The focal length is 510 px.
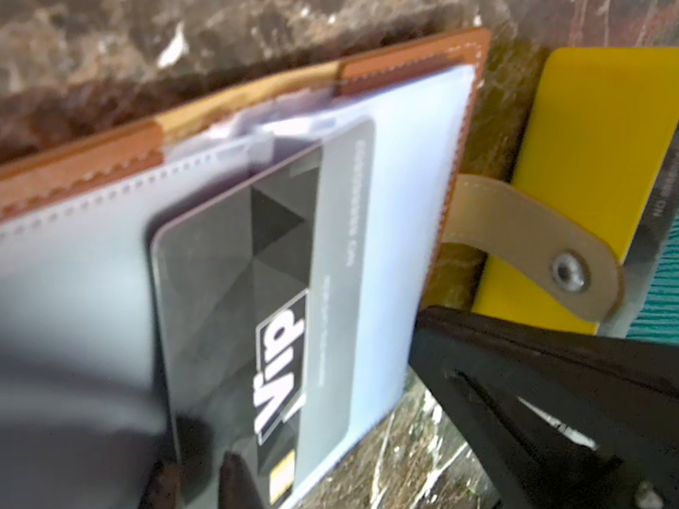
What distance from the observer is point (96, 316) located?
6.4cm

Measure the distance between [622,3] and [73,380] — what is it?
0.920 ft

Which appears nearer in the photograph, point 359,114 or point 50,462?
point 50,462

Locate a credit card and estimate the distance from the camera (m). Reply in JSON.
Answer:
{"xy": [238, 303], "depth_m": 0.088}

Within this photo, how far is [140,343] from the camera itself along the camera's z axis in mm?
73

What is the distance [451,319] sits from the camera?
6.92 inches

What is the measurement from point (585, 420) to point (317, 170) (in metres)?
0.101

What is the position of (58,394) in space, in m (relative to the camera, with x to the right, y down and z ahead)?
(-0.037, 0.018, 0.063)

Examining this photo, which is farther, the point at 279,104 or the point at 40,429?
the point at 279,104

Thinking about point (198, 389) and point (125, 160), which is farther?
point (198, 389)

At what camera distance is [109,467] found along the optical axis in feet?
0.252

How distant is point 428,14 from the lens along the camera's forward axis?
12.8cm

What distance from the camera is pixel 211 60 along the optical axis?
77mm

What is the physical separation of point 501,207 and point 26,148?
135mm

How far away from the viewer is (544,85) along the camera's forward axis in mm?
204

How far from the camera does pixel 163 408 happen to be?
0.082 m

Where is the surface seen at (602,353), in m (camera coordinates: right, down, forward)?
(0.066, 0.023, 0.166)

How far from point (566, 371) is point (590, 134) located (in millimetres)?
77
